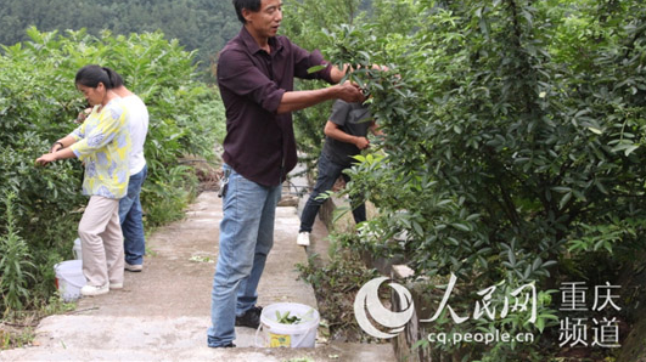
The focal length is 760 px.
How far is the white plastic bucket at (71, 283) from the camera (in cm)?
563.7
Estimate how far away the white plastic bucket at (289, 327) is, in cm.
407.0
